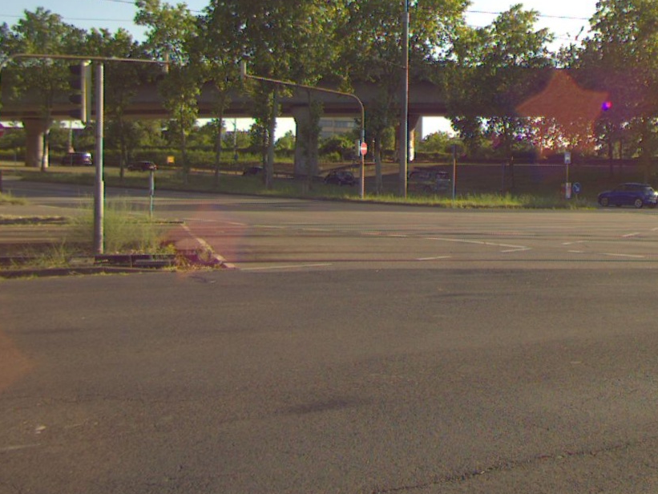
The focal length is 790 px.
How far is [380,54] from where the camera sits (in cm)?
5388

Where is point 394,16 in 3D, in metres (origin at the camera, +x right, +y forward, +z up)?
(4.16, 48.76, 13.95)

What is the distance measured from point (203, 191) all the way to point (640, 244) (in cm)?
2824

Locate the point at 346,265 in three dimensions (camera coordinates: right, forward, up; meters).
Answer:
(0.28, 11.88, -0.25)

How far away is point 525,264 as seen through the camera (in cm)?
1210

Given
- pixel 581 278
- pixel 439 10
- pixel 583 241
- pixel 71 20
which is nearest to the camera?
pixel 581 278

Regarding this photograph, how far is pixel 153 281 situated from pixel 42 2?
7084 centimetres

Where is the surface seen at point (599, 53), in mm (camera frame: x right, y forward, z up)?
(24390, 67605, 16629)

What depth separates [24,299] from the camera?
8.57m

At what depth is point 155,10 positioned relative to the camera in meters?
49.5

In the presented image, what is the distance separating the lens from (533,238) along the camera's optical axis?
664 inches

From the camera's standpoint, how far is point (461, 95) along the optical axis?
70.9 metres

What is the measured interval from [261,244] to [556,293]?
701 cm

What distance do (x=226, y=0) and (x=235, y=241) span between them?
3126cm

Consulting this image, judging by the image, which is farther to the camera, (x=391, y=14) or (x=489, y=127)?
(x=489, y=127)

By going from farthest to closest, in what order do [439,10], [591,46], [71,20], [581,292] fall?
1. [71,20]
2. [591,46]
3. [439,10]
4. [581,292]

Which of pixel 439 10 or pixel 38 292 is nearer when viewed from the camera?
pixel 38 292

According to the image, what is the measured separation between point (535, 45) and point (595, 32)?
246 inches

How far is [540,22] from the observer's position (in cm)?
7072

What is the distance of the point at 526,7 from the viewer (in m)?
70.9

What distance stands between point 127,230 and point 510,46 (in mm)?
61461

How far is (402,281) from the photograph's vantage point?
1029cm

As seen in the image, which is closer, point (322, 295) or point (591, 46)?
point (322, 295)
